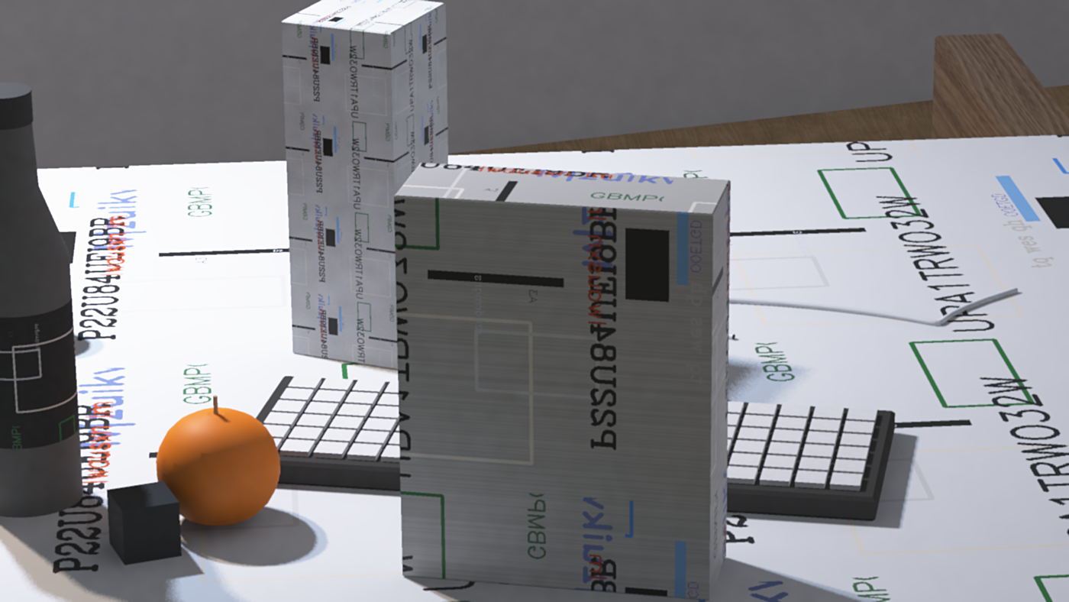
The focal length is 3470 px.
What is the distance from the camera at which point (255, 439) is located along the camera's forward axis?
1842mm

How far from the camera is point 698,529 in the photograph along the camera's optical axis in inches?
69.12

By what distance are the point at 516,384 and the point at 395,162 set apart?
0.321m

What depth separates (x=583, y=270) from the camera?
1.721m

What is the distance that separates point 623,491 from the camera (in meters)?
1.757

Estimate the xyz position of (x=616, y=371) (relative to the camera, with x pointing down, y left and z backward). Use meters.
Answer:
(0.035, -0.041, -1.736)

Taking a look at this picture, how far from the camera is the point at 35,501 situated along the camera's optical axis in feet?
6.146

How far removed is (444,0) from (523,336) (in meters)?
3.700

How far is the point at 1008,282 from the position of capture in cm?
221.7

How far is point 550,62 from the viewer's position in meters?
5.498

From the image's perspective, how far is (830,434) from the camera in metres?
1.933

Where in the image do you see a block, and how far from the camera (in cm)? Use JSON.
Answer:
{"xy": [143, 522], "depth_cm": 181.2}

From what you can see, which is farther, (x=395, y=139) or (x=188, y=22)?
(x=188, y=22)

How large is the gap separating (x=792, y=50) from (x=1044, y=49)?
1.502 feet

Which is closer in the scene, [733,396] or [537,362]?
[537,362]

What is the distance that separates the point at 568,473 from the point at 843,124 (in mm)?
3907

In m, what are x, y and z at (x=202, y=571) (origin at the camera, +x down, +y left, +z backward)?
(0.140, 0.173, -1.808)

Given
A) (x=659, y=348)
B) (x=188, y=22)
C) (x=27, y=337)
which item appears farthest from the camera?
(x=188, y=22)
